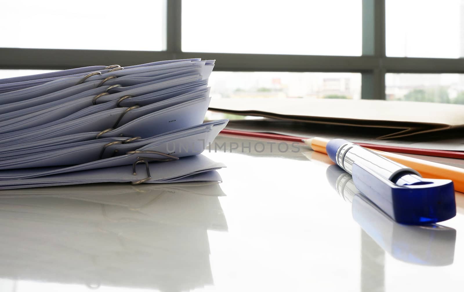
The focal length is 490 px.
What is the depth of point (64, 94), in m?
0.218
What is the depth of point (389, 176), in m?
0.167
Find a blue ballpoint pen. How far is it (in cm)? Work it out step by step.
Location: (394, 185)
Edge pixels: (326, 148), (453, 217)
Size in pixels = sqrt((453 - 326)^2 + (217 - 148)^2) = 145 px
Actual size: about 4.8 cm
Depth = focal length * actual size / size in pixels = 490 * 4.8 / 145 = 16.2 cm
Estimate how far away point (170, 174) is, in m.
0.223
